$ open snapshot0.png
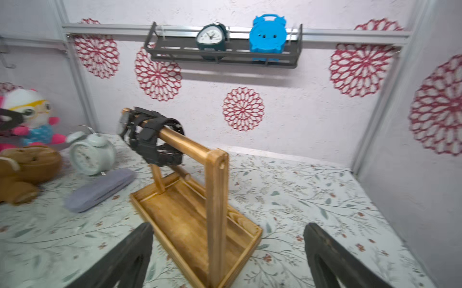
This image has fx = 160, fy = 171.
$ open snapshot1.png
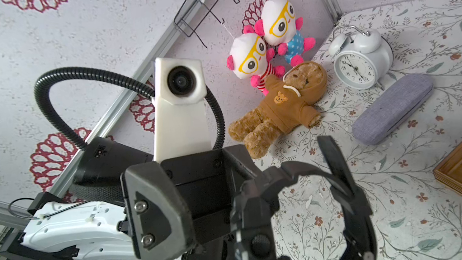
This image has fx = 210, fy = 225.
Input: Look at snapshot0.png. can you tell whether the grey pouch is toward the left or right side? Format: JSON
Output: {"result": "left"}
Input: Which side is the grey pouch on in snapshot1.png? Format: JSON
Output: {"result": "right"}
